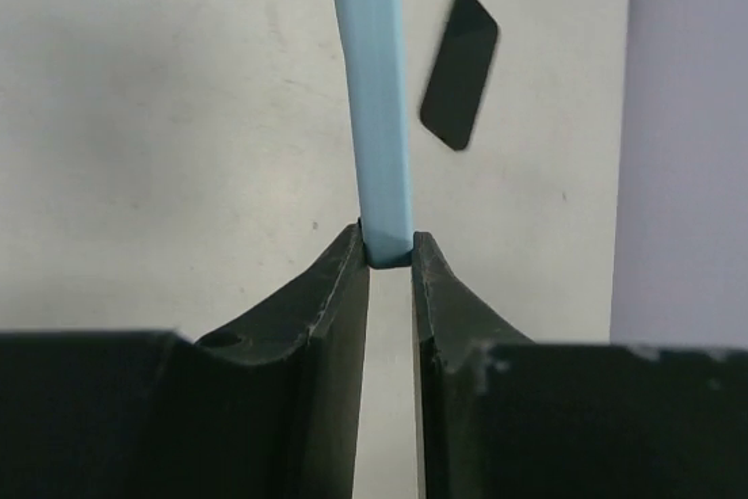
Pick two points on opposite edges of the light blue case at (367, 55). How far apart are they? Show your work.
True span ≈ 1.2 cm
Edges: (346, 58), (403, 52)
Span in pixels = √((403 − 346)² + (58 − 52)²) = 57 px
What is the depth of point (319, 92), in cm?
38.1
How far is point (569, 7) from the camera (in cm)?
69.8
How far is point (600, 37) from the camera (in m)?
0.78
